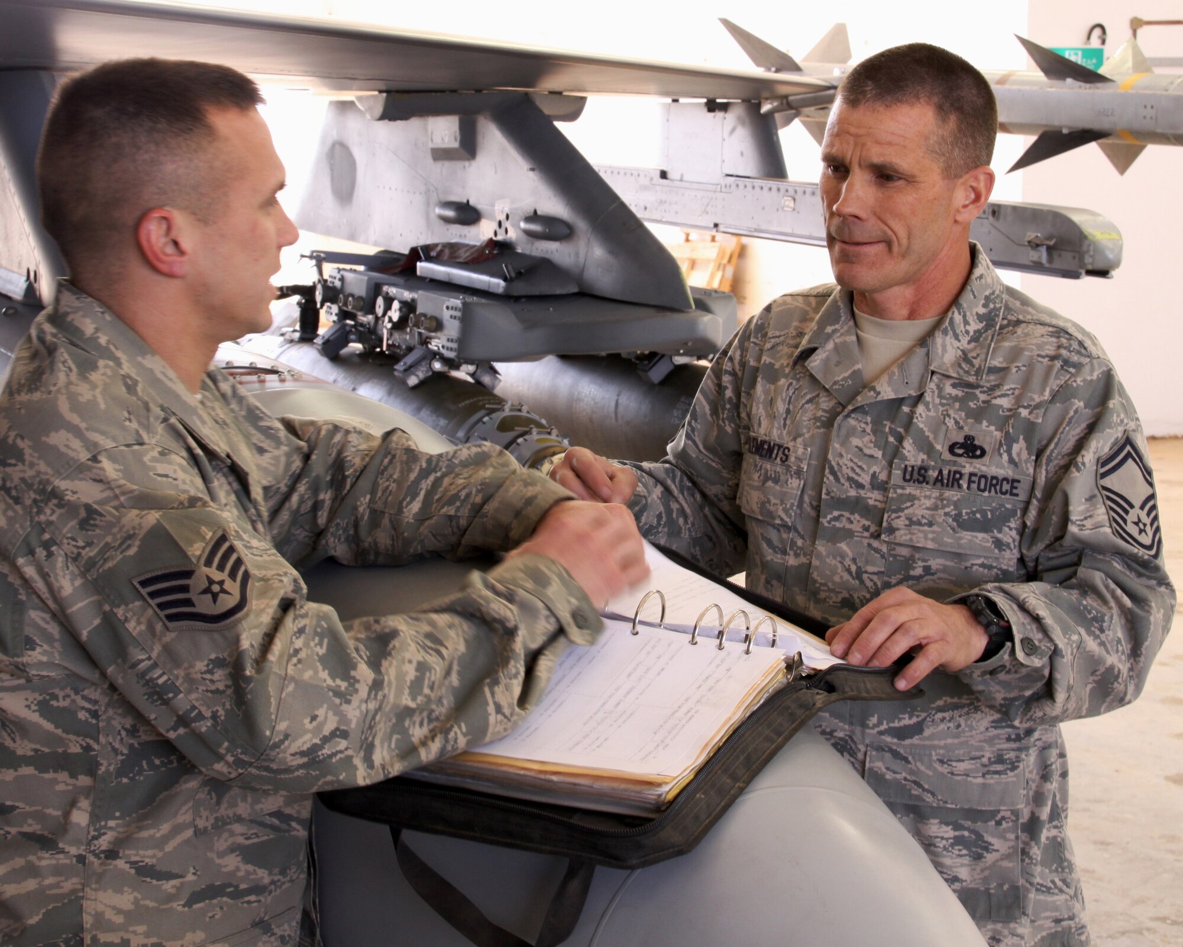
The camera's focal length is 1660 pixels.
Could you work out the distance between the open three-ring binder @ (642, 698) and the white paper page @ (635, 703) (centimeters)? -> About 0.8cm.
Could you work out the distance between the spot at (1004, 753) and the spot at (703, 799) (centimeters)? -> About 51.9cm.
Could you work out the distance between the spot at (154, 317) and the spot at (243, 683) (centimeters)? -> About 35.7cm.
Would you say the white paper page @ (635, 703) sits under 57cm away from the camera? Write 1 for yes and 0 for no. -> 0
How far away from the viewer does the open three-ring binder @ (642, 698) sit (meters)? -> Estimated at 1.303m.
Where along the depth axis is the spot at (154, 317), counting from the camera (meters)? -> That's 1.358m.
